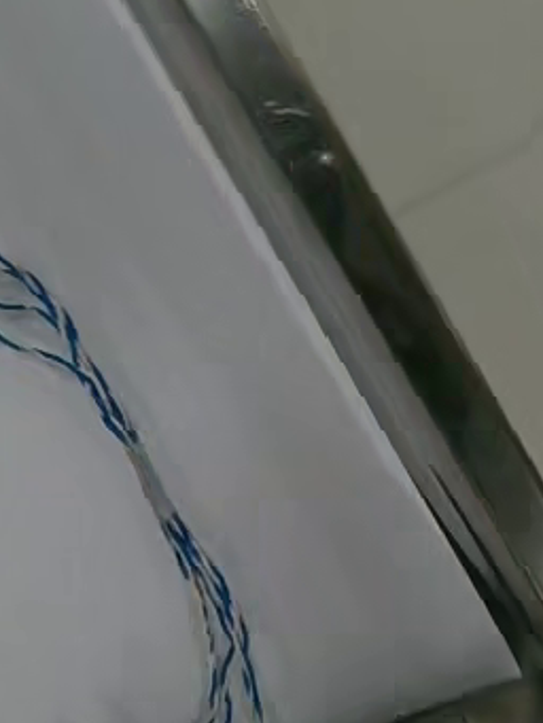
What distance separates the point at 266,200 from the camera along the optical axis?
17.7 cm

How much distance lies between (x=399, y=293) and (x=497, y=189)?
4.2cm

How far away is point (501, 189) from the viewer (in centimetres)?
18.1

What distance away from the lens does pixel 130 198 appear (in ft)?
0.592

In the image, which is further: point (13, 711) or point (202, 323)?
point (13, 711)

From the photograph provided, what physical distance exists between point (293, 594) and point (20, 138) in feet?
0.399

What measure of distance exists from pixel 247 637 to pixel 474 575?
5.5cm

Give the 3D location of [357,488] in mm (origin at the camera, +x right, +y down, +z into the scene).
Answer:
(19, 29, 193)

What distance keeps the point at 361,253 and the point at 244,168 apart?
3.7cm

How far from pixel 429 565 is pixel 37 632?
0.097 m

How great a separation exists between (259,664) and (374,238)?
11.0 centimetres

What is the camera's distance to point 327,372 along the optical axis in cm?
18.8

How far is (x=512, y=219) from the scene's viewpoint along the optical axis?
7.16 inches

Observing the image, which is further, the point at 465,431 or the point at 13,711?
the point at 13,711

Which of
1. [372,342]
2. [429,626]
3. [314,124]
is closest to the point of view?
[314,124]

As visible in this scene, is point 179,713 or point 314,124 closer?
point 314,124

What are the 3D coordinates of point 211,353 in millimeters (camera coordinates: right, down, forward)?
(-14, -2, 187)

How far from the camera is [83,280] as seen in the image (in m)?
0.185

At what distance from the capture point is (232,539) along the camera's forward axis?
197mm

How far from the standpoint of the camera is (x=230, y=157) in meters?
0.177

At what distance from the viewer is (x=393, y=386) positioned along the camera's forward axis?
0.605ft

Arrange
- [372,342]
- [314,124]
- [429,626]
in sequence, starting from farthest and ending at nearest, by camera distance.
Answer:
[429,626]
[372,342]
[314,124]

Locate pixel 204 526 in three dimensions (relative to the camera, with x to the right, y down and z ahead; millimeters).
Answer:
(-16, 39, 196)
